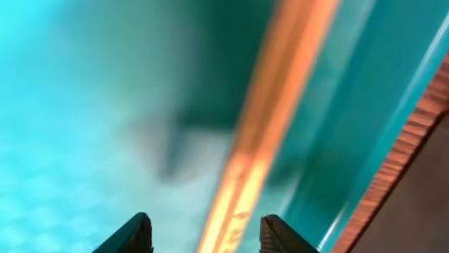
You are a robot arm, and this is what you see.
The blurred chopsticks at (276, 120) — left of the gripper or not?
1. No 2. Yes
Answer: 1. No
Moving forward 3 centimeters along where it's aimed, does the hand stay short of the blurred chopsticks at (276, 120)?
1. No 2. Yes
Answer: 1. No
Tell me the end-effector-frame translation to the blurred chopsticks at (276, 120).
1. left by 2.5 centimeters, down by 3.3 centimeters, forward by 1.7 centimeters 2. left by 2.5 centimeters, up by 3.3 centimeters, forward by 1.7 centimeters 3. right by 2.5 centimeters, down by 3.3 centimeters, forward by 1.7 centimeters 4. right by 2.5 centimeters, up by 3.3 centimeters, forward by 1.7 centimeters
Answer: 4. right by 2.5 centimeters, up by 3.3 centimeters, forward by 1.7 centimeters
